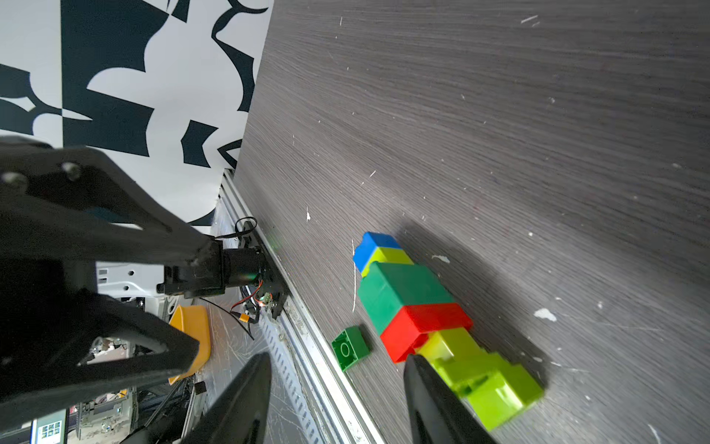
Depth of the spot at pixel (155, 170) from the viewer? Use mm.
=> 583 millimeters
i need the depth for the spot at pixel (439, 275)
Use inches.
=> 8.5 inches
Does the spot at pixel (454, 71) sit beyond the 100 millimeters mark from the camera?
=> Yes
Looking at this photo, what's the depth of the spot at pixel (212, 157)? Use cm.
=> 63.3 centimeters
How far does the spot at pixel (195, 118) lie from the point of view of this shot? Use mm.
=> 574 millimeters
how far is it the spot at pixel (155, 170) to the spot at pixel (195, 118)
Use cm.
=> 14.7 centimeters
